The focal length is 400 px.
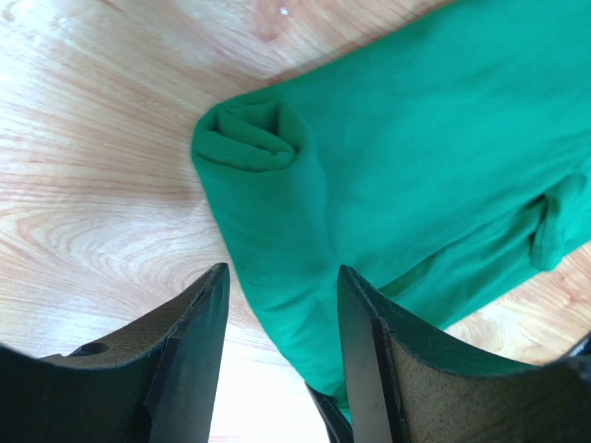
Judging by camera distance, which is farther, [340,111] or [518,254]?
[518,254]

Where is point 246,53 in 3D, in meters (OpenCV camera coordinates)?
(-0.018, -0.060, 0.143)

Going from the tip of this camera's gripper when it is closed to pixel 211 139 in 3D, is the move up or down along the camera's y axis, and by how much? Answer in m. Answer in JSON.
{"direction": "up", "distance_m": 0.051}

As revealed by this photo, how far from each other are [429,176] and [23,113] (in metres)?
0.18

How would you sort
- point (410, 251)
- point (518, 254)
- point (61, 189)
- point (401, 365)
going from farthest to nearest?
point (518, 254)
point (410, 251)
point (61, 189)
point (401, 365)

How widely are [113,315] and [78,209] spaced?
0.06m

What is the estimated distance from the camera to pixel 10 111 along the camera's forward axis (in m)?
0.12

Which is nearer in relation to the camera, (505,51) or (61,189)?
(61,189)

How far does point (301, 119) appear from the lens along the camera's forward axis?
15.2 cm

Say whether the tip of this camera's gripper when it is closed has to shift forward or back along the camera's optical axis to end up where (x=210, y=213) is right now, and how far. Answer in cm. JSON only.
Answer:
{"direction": "forward", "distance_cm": 2.3}

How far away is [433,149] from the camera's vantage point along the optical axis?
0.20 meters

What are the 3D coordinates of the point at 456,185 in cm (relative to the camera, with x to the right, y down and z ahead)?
(8.7, -1.9, 21.8)

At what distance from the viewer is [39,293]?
157 millimetres

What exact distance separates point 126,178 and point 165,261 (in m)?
0.04

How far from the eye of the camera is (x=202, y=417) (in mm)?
103

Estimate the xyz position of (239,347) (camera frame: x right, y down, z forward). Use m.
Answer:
(-0.032, 0.073, 0.229)

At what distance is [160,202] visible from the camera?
0.522ft

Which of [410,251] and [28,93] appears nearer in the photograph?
[28,93]

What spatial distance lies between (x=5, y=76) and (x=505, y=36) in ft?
0.63

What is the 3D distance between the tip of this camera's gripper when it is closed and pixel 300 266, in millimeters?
35

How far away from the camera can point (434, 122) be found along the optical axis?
189 mm

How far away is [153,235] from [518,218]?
22.5 cm

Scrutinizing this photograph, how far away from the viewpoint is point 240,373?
0.792ft

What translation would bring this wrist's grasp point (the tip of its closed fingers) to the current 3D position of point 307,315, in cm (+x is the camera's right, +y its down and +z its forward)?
(1.1, 2.7, 5.1)

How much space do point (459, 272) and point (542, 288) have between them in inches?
6.12

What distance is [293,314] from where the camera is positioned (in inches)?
7.69

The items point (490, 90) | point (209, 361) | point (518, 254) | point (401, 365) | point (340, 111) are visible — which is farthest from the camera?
point (518, 254)
